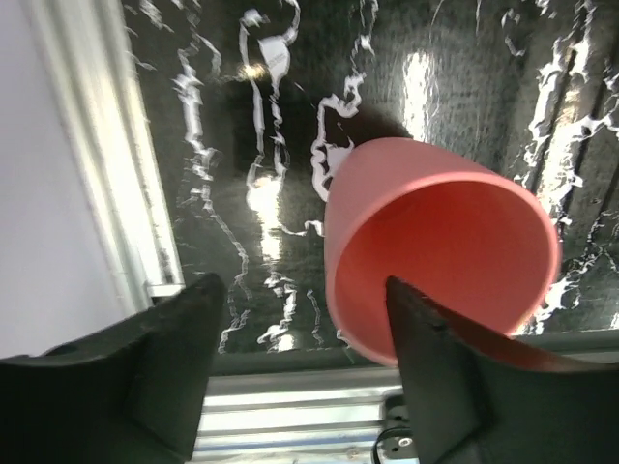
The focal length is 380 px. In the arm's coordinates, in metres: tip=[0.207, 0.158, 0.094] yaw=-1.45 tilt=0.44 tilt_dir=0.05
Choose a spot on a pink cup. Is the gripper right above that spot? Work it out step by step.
Pink cup: pixel (418, 213)
Spot straight below the gripper: (302, 207)
Offset right in the picture ≈ 0.067 m
Offset up in the picture ≈ 0.002 m
Picture right, in the arm's axes = (cos(yaw), sin(yaw)) = (cos(-1.45), sin(-1.45)) = (0.121, -0.993)
Picture up, in the arm's axes = (-sin(yaw), cos(yaw)) = (0.993, 0.121)
Move = offset right × picture right + offset up × picture up = 0.067 × (0.121, -0.993) + 0.002 × (0.993, 0.121) = (0.010, -0.066) m
New position = tip + move = (0.207, 0.158) + (0.010, -0.066) = (0.217, 0.092) m
Length of the move = √(0.010² + (-0.066)²) = 0.067 m
Lined up (within 0.02 m)? 0.067 ≥ 0.02, so no
